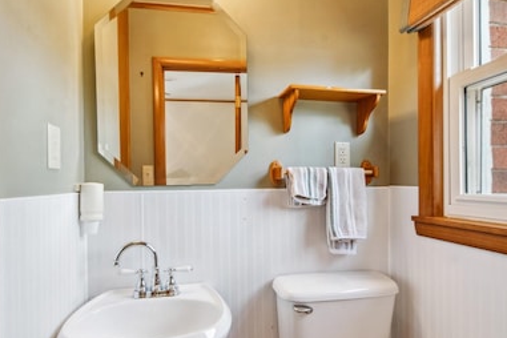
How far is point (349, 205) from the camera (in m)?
1.250
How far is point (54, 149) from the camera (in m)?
0.900
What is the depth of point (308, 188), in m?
1.219
